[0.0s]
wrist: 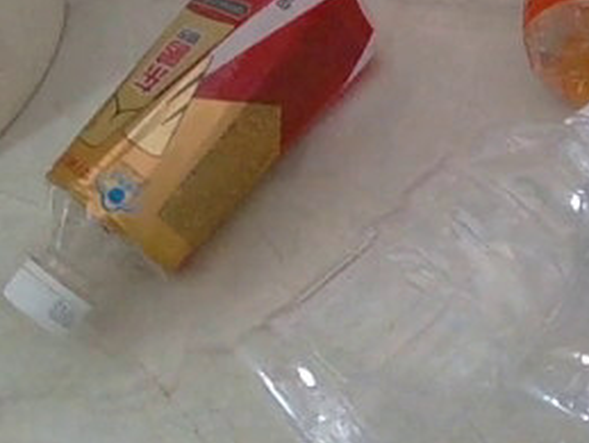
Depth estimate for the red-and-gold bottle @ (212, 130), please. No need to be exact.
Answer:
~35 centimeters
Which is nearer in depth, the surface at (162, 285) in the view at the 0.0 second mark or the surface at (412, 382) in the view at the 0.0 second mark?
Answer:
the surface at (412, 382) in the view at the 0.0 second mark
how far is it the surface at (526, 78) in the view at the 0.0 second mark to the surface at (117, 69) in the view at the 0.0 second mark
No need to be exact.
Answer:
~23 centimeters
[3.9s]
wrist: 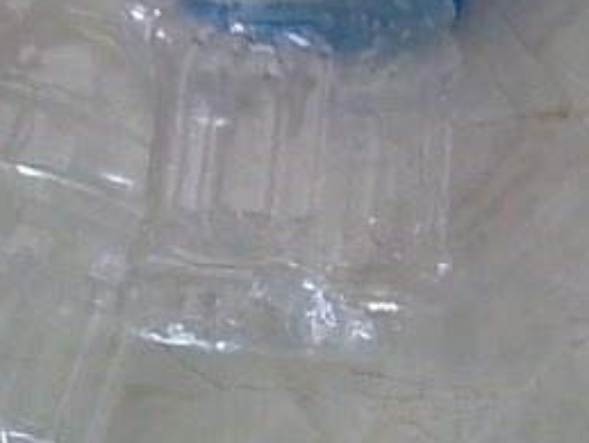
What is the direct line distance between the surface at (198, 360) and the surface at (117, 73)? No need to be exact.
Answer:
~7 centimeters
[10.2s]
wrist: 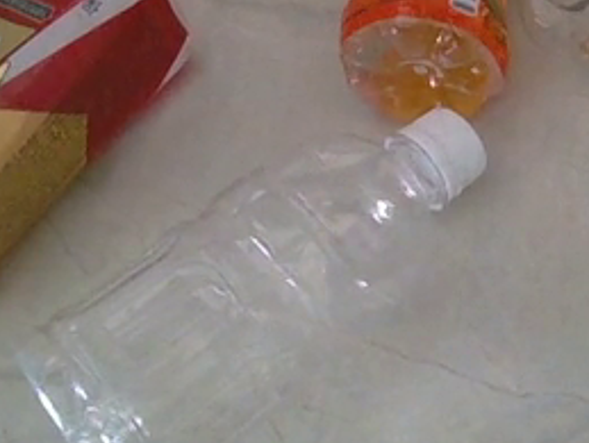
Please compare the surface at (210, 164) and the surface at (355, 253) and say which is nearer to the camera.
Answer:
the surface at (355, 253)
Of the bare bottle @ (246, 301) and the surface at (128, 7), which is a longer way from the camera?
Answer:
the surface at (128, 7)
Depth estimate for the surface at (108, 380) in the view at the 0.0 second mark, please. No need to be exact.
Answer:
~38 centimeters
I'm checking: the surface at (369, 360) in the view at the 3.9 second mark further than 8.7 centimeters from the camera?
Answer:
yes
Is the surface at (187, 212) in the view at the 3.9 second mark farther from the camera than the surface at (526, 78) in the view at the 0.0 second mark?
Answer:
no
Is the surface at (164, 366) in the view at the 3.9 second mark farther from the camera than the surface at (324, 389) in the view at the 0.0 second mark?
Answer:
no
